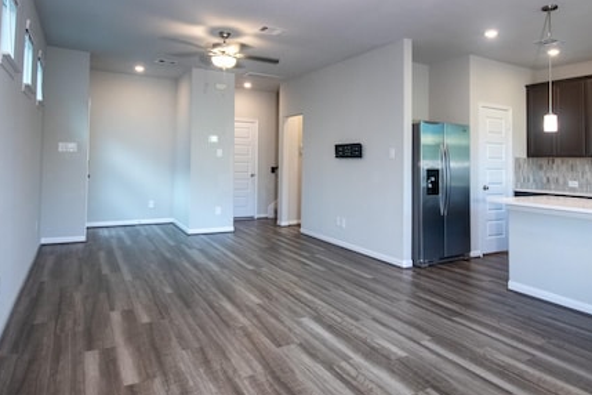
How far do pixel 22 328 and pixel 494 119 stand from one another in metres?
6.01

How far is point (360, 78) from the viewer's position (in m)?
5.56

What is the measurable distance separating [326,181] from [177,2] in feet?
11.4

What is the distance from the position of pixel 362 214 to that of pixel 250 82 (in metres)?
3.90

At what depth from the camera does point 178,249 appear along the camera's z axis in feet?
19.2

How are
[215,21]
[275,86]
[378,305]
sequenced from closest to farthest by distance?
1. [378,305]
2. [215,21]
3. [275,86]

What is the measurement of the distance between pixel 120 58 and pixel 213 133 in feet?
5.96

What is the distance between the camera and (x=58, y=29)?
4.95 metres

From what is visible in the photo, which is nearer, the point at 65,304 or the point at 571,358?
the point at 571,358

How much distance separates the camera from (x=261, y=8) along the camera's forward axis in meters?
3.99

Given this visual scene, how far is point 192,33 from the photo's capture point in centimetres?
485

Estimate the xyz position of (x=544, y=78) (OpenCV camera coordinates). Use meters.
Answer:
(4.04, -1.94, 6.01)

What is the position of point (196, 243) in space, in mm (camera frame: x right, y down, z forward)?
(-1491, 678, 6206)

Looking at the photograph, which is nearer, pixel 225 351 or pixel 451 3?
pixel 225 351

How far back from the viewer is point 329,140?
6305 mm

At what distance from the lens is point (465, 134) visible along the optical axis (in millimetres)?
5271

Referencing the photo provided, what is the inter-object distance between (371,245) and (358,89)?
2.25 m

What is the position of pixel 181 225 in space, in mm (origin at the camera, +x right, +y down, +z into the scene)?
(-2053, 483, 7393)

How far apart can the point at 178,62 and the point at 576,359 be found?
20.8 ft

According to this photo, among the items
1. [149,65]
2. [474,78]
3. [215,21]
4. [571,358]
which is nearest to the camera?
[571,358]

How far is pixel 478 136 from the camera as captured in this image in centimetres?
549

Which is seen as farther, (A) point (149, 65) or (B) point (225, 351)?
(A) point (149, 65)

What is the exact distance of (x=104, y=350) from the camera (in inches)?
113
